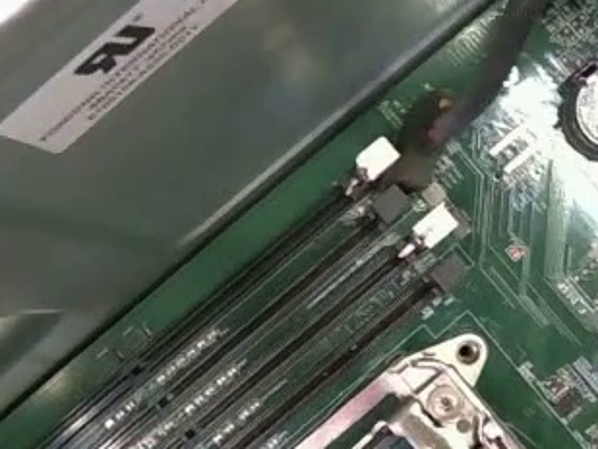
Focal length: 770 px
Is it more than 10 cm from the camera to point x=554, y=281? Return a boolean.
true
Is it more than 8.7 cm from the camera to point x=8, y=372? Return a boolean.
true
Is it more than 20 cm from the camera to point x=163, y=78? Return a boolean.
false
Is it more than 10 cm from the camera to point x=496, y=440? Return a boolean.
true
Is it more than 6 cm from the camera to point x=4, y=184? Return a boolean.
true
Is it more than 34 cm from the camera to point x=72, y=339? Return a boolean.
false
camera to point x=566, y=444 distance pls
18.2 cm
